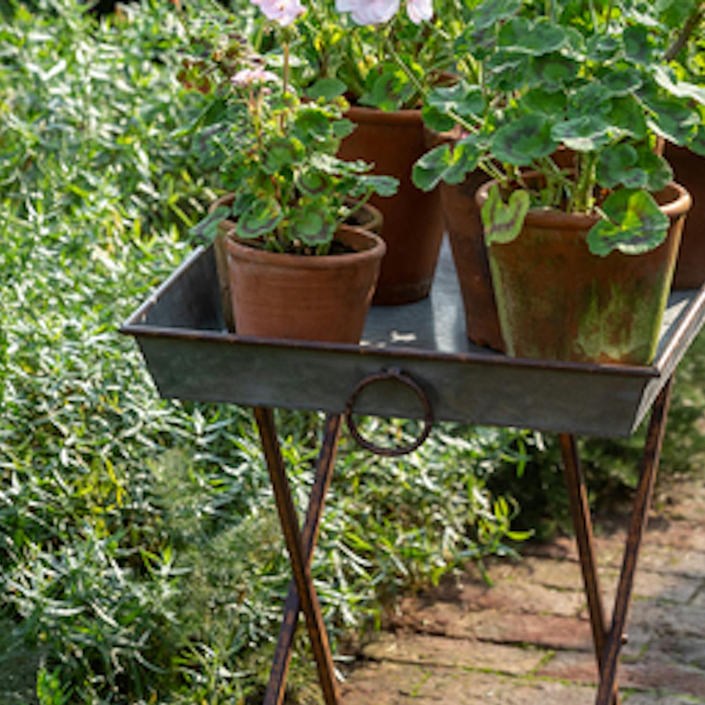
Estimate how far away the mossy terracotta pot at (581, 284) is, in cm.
461.7
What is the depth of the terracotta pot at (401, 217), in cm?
537.9
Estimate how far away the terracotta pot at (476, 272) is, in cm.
506.2
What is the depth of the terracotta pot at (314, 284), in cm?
477.3
